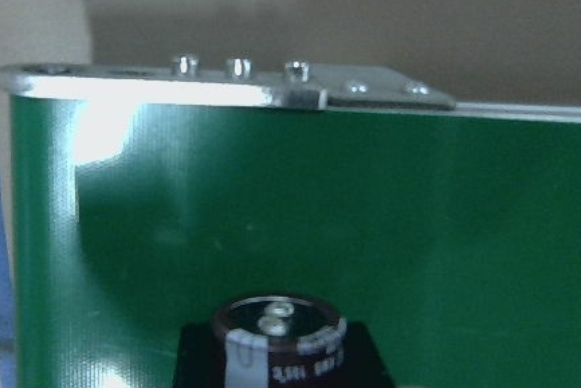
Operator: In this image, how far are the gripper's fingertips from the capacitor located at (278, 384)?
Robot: My estimate: 30 mm.
